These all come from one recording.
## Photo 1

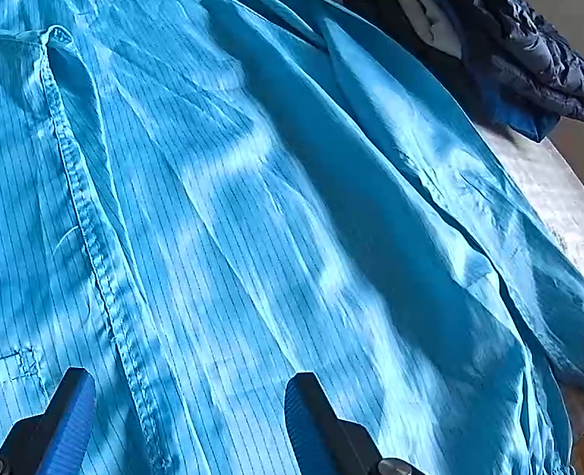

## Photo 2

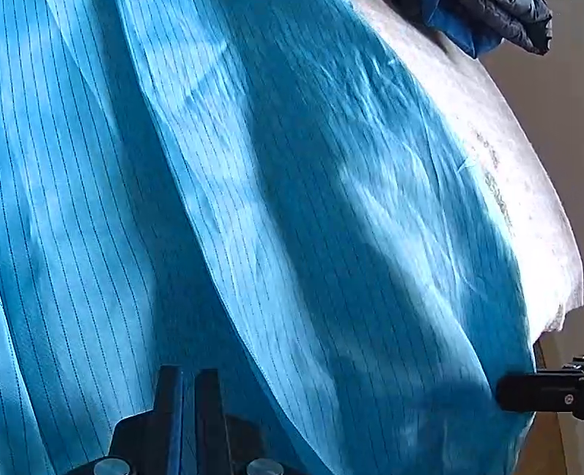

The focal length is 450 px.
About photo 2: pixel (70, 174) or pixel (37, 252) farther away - pixel (70, 174)
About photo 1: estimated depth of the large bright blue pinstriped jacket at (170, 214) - 267 millimeters
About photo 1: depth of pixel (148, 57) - 358 millimeters
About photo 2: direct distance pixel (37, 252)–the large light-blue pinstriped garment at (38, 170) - 33 millimeters
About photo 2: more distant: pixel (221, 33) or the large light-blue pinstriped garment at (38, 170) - pixel (221, 33)
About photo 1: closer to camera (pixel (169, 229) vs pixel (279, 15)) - pixel (169, 229)
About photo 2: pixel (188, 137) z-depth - 186 millimeters
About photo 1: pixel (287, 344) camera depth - 248 millimeters
